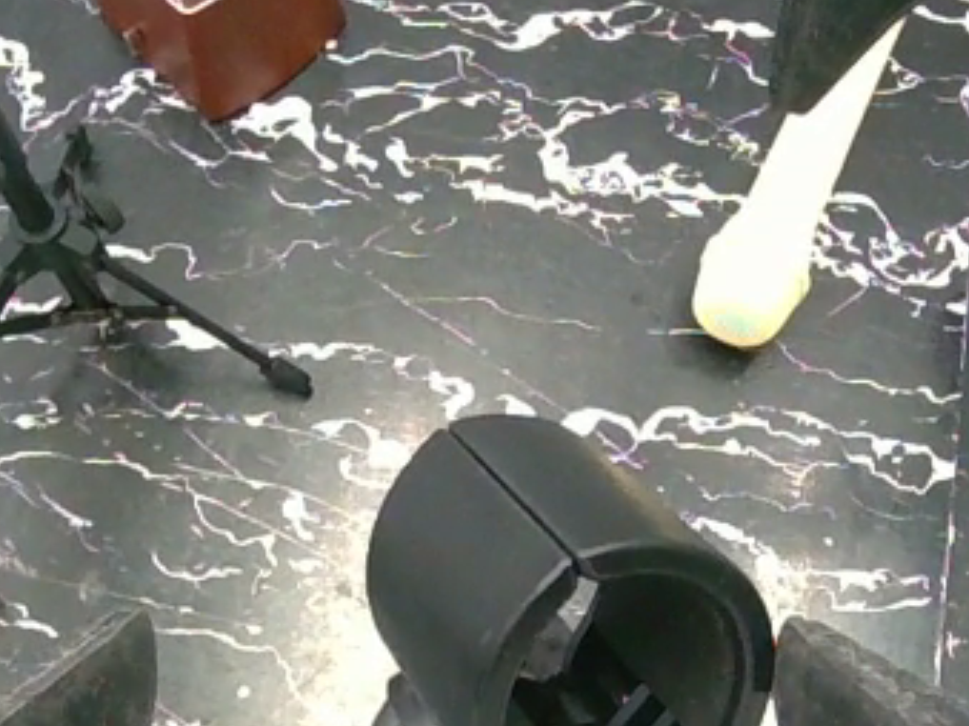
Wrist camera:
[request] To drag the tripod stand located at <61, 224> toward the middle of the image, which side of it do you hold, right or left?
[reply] right
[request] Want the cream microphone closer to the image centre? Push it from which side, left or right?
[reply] right
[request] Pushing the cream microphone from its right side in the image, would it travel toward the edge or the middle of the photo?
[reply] the middle
